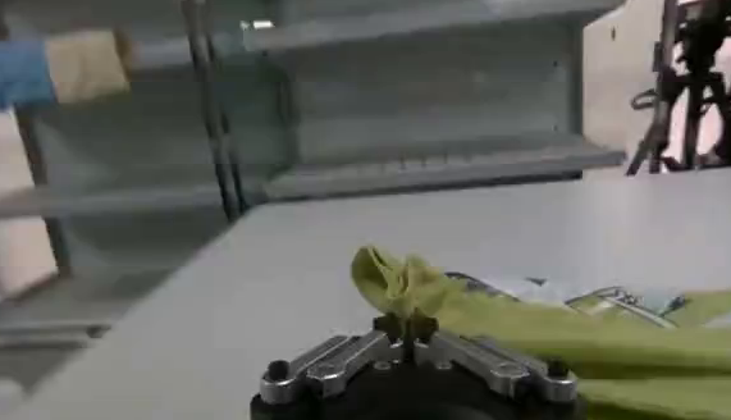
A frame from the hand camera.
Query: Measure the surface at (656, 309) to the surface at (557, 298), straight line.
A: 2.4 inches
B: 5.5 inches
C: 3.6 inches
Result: A: 2.4 inches
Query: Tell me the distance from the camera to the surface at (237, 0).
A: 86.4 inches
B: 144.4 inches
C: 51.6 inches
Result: C: 51.6 inches
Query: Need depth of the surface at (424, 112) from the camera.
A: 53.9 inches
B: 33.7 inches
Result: A: 53.9 inches
